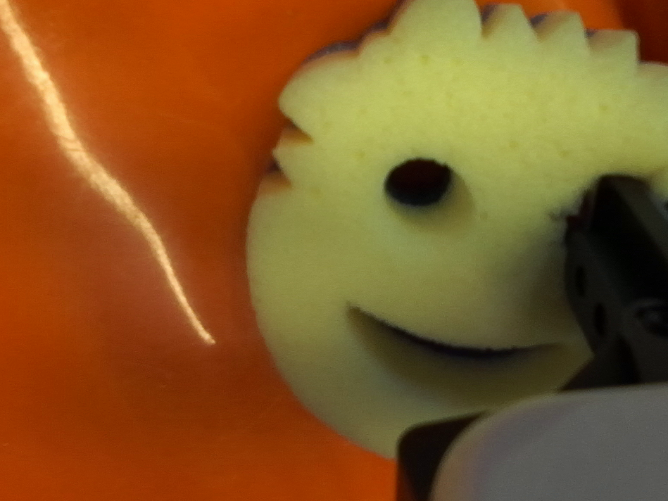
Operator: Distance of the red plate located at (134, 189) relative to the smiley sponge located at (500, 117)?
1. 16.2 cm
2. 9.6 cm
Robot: 2
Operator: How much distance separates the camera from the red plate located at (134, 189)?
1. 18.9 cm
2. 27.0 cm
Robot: 1
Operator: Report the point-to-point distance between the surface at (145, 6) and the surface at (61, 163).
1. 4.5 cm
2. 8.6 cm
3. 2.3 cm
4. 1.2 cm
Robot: 1
